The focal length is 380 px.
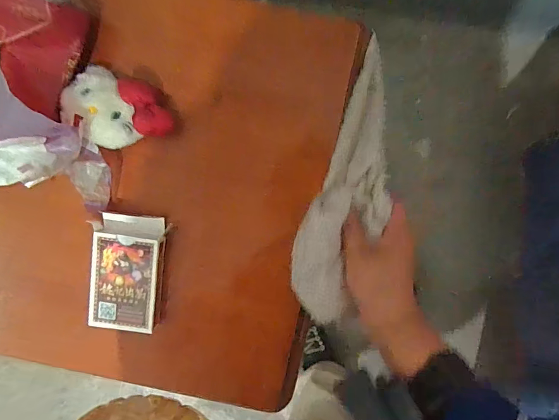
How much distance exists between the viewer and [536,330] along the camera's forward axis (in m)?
0.566

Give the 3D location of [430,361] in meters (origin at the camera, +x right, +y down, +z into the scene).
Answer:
(0.109, 0.109, 0.276)

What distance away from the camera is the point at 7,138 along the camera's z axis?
29.7 centimetres

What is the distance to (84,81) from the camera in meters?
0.317

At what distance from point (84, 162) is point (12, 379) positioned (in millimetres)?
883

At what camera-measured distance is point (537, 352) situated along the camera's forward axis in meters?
0.562

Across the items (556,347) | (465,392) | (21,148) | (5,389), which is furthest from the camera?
(5,389)

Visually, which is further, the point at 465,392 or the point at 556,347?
the point at 556,347

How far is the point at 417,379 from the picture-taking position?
0.900 ft

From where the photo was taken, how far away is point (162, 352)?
373 mm

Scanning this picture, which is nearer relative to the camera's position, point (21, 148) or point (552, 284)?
point (21, 148)

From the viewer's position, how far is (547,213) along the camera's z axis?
56.1cm

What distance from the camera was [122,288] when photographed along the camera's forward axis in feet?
1.136

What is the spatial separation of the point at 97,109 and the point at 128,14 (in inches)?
3.56

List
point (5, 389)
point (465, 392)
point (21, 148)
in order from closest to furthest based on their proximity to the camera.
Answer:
point (465, 392) < point (21, 148) < point (5, 389)

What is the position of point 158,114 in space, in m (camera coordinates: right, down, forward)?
(-0.101, -0.079, 0.320)

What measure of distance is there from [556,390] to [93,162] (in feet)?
2.123

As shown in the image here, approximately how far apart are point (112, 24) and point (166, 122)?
0.324 feet

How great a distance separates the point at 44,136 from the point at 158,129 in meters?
0.084

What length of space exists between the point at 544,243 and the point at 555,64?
41.4 cm

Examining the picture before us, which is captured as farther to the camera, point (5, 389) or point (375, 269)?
point (5, 389)

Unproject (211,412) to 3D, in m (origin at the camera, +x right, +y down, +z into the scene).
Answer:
(-0.156, 0.465, 0.881)

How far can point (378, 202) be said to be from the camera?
0.336 metres
